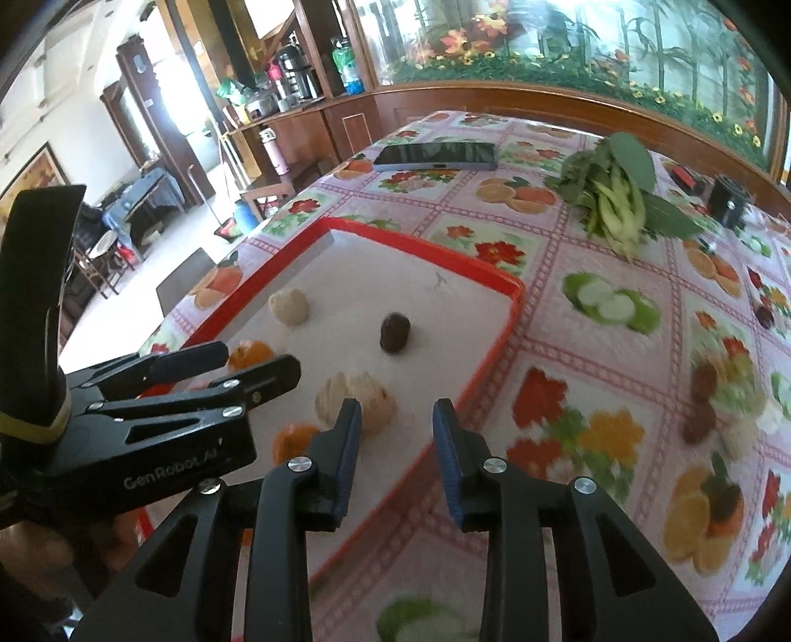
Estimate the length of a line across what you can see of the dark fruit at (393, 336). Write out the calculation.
Physical size ≈ 2.5 cm
Edge pixels: (389, 353), (399, 313)
Size in pixels = √((399 - 389)² + (353 - 313)²) = 41 px
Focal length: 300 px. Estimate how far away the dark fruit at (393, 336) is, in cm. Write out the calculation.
Distance = focal length · physical size / size in pixels = 300 · 2.5 / 41 = 18.3 cm
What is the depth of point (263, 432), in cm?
18.1
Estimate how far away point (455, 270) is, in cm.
21.0
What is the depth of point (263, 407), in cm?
19.2
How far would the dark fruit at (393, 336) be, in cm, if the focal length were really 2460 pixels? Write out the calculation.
Distance = focal length · physical size / size in pixels = 2460 · 2.5 / 41 = 150.0 cm
